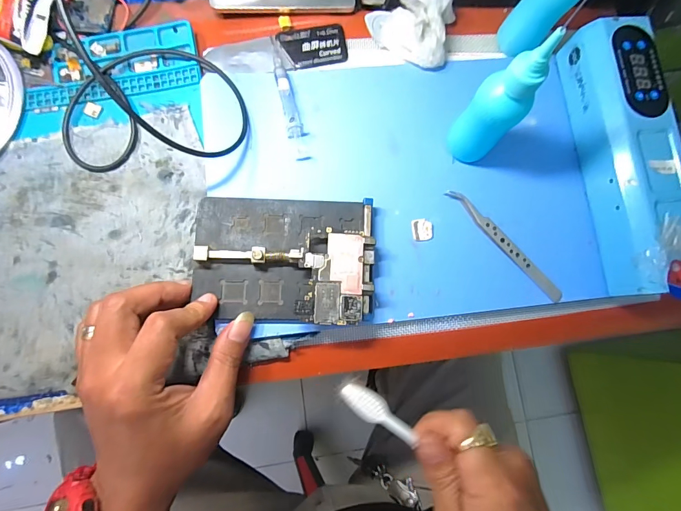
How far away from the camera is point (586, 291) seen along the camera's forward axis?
294mm

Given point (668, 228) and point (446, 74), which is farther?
point (446, 74)

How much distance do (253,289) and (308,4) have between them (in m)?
0.246

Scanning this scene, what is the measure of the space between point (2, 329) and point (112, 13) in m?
0.262

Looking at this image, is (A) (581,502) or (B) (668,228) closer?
(B) (668,228)

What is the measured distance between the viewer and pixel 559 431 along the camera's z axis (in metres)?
1.083

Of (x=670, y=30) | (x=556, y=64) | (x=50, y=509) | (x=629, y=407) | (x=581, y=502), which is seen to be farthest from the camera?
(x=581, y=502)

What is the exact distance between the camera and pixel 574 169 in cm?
31.1

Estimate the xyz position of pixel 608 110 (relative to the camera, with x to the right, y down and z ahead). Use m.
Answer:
(0.200, -0.107, 0.282)

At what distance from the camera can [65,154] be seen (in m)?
0.293

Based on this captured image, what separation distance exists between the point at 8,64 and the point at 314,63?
0.237 metres

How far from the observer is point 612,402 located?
92.9 cm

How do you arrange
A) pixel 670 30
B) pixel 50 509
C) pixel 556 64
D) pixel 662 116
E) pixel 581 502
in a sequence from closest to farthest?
pixel 50 509, pixel 662 116, pixel 556 64, pixel 670 30, pixel 581 502

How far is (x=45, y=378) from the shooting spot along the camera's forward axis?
0.266 metres

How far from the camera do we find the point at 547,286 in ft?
0.960

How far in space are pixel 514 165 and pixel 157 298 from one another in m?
0.286

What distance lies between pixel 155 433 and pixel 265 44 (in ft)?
0.983

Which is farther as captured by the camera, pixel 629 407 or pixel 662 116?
pixel 629 407

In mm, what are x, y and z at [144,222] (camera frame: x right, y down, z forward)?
(-149, -25, 288)

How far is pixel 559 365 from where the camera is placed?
107.8cm

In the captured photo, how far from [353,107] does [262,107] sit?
0.239ft

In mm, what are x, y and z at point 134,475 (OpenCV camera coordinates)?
(-123, 131, 227)

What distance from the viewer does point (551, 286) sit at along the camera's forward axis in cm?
29.3
